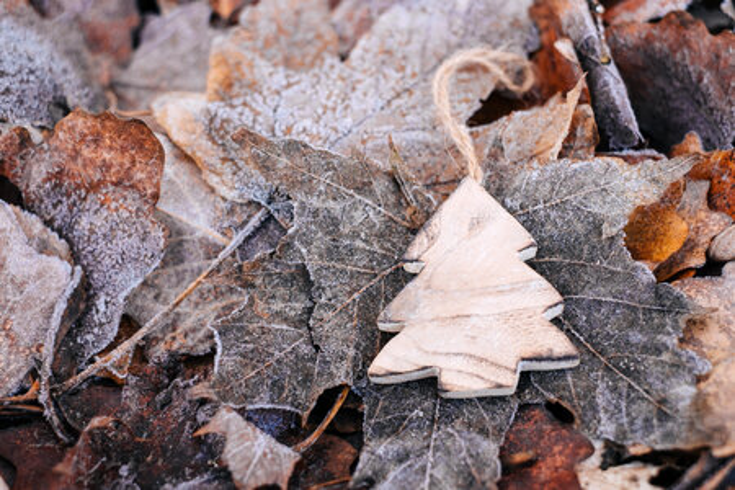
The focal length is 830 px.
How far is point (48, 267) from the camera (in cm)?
25.1
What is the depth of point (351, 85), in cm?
29.7
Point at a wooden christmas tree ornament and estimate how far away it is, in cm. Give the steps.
Pixel: (472, 285)
Endpoints: (469, 396), (472, 49)
Size in pixels = √((472 - 469)² + (396 - 49)²) = 347 px
True size ≈ 9.2 cm
Depth = focal length · true size / size in pixels = 830 · 9.2 / 347 = 22.0 cm
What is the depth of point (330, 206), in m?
0.241
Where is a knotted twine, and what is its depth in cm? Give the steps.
Pixel: (500, 79)
Endpoints: (454, 142), (495, 49)
Size in pixels = √((495 - 454)² + (142 - 49)²) = 102 px
True size ≈ 3.3 cm
Depth = focal length · true size / size in pixels = 830 · 3.3 / 102 = 26.9 cm
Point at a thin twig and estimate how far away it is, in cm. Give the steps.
Pixel: (167, 309)
Endpoints: (62, 391), (267, 216)
Size in pixels = √((267 - 62)² + (391 - 216)²) = 270 px
True size ≈ 8.0 cm
Depth = focal length · true size / size in pixels = 830 · 8.0 / 270 = 24.6 cm
